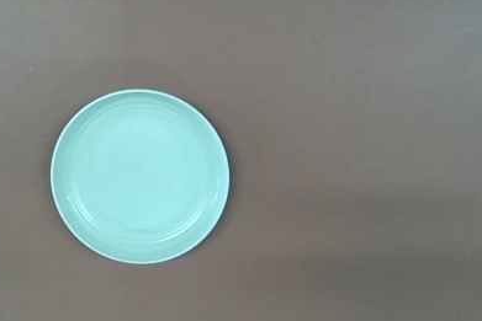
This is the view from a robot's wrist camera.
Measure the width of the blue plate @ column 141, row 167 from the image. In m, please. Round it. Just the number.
0.20
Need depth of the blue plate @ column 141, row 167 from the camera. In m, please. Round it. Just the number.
0.55
